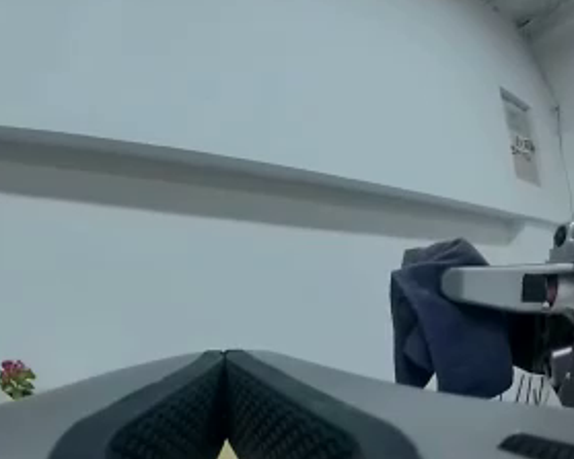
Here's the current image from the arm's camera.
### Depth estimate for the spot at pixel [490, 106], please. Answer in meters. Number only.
1.564

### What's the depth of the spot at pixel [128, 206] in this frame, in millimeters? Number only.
837

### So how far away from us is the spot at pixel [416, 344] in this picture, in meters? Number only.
0.271

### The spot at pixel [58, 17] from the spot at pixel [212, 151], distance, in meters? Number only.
0.622

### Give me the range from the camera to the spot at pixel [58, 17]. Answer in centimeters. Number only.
61.1

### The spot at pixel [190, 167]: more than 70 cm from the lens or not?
yep

